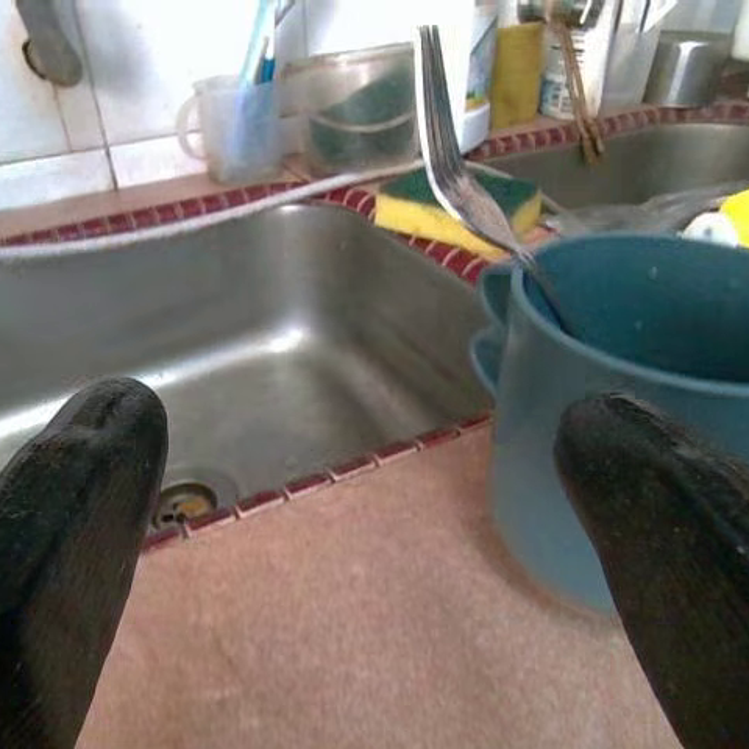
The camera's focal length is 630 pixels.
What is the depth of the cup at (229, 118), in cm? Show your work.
Real span: about 8.5 cm
Edges: (229, 77), (229, 183)
Apparent span = 183 - 77 = 106 px
Distance from the camera = focal length * real span / apparent span = 630 * 8.5 / 106 = 50.5 cm
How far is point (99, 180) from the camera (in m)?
0.549
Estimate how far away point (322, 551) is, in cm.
21.9
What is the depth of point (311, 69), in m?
0.491
